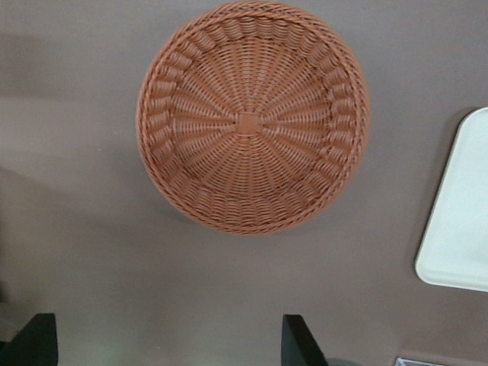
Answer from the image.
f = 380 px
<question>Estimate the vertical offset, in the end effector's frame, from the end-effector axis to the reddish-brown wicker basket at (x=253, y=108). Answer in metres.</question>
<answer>The gripper should go 0.112 metres up.</answer>
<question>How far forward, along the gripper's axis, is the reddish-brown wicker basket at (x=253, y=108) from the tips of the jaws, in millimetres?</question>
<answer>Roughly 375 millimetres ahead of the tips.</answer>
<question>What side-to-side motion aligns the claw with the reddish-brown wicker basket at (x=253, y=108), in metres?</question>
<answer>Looks like 0.086 metres right.</answer>
